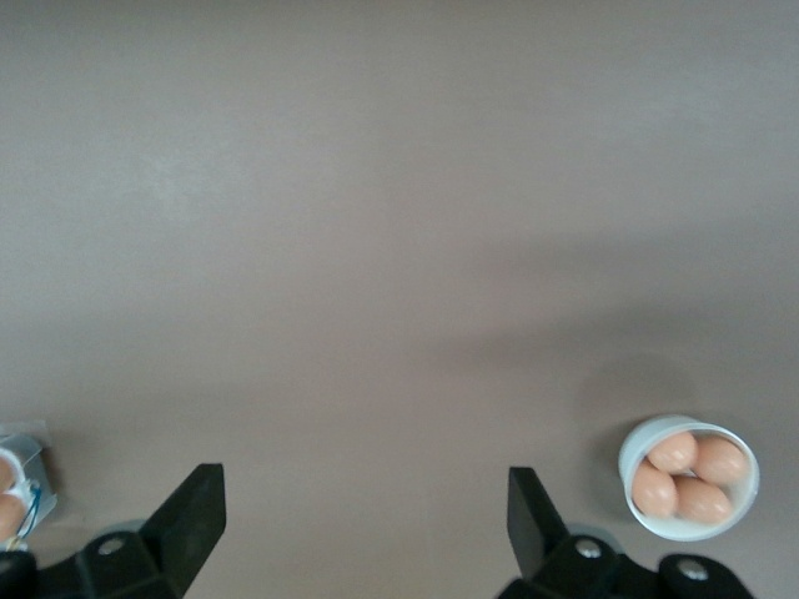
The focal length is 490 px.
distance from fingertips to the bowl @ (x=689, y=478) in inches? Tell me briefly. Around 16.5 in to the bowl @ (x=689, y=478).
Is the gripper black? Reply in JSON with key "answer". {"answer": "yes"}
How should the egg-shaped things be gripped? Grip them gently with light, even pressure, since they may crack if they are real eggs.
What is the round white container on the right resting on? It is resting on the plain greyish-beige surface.
